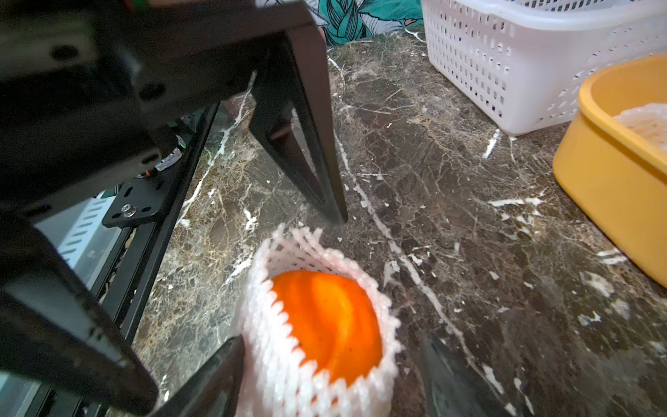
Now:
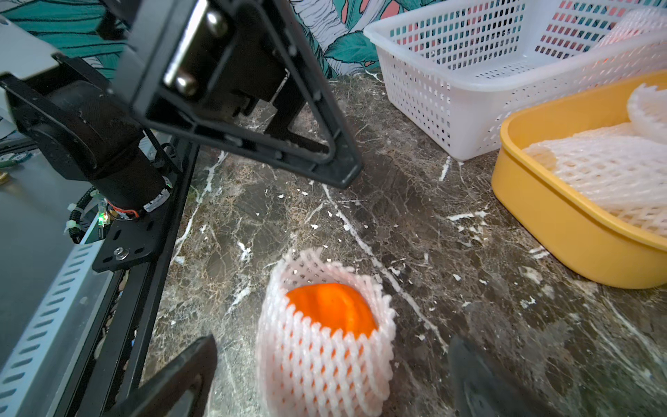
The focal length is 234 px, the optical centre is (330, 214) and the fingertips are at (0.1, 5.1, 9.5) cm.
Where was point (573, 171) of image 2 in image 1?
out of view
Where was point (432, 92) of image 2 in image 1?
[488, 45]
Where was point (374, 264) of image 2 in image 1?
[392, 249]
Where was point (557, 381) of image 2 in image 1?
out of view
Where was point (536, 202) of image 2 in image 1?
[621, 188]
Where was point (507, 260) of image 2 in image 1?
[564, 261]
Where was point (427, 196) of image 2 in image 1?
[466, 175]
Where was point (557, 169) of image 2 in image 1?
[666, 142]
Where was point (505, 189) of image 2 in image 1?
[573, 170]
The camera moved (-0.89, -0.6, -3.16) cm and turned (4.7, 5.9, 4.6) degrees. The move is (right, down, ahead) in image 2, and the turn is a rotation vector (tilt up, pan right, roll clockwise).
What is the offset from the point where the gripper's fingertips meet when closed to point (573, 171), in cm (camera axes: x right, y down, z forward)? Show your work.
In image 1: out of view, so can't triangulate
Depth ≈ 17.0 cm
Right of the camera = (x - centre x) × depth / focal length = (573 - 330) × 17.0 / 234 = 17.7 cm
Down from the camera = (y - centre y) × depth / focal length = (171 - 214) × 17.0 / 234 = -3.1 cm
Offset = (right, down, depth) - fingertips = (17.7, -3.1, 17.0) - (0.1, 5.1, 9.5) = (17.6, -8.2, 7.5) cm
Is that point where the fingertips would close? no
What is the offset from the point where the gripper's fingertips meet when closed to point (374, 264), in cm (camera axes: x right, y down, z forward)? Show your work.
In image 1: (392, 249)
Lens distortion: small
Corrected for the turn = (392, 249) rotated by (-4.7, -5.9, -4.6) degrees = (371, 264)
Disparity in x = 371 - 374 = -3 px, too small to triangulate
Depth ≈ 22.1 cm
Right of the camera ≈ 4.2 cm
Down from the camera ≈ 4.5 cm
Offset = (right, down, depth) - fingertips = (4.2, 4.5, 22.1) - (0.1, 5.1, 9.5) = (4.1, -0.6, 12.6) cm
Is that point where the fingertips would close? no
